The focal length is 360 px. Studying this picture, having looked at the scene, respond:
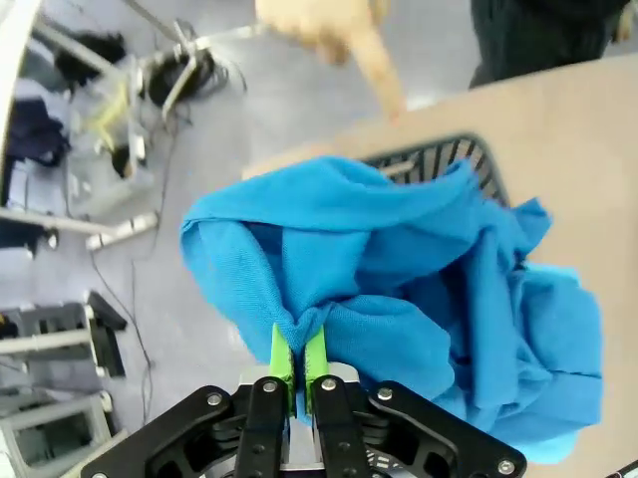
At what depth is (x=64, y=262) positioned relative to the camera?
175.6cm

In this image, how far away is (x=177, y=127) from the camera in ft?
5.205

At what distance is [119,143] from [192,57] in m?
0.602

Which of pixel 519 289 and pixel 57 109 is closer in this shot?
pixel 519 289

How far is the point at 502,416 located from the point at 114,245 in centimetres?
184.1

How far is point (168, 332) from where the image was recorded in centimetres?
150.0

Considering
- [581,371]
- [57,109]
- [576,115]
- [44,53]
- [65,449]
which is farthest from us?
[57,109]

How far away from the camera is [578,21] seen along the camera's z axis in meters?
0.419

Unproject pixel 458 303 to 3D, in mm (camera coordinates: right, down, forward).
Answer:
(98, 45, 243)

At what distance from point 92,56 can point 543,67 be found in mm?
2006

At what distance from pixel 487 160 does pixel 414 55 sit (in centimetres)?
126.3

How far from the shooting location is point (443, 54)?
1294 millimetres

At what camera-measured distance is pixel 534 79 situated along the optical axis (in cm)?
39.9

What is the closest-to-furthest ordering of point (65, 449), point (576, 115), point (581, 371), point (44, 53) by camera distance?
1. point (581, 371)
2. point (576, 115)
3. point (65, 449)
4. point (44, 53)

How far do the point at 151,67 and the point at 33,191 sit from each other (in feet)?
4.136

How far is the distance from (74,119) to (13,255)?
119.7 cm

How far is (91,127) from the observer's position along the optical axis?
151.4 cm

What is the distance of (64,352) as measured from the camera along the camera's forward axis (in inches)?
60.72

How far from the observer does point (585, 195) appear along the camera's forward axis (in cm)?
37.2

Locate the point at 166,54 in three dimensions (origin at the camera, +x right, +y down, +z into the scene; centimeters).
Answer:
(-82.0, -99.6, 163.8)

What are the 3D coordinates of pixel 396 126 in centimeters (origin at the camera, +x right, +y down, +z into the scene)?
(9.8, -14.6, 44.5)

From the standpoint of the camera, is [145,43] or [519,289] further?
[145,43]

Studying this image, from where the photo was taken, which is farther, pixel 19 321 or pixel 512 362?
pixel 19 321
